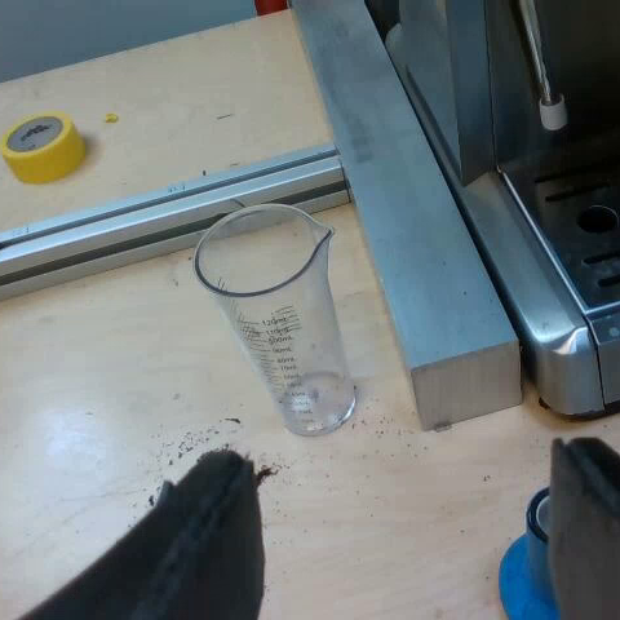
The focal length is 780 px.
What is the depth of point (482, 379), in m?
0.365
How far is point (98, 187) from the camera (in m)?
0.568
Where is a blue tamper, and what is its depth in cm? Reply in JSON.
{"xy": [530, 568], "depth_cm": 29.6}
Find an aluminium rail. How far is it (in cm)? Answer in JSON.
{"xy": [144, 218], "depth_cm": 48.9}
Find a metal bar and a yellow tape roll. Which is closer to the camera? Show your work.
Metal bar: at (407, 218), depth: about 41.5 cm
Yellow tape roll: at (44, 145), depth: about 57.3 cm
Comparison: 41.5 < 57.3
Answer: metal bar
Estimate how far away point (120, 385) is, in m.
0.440
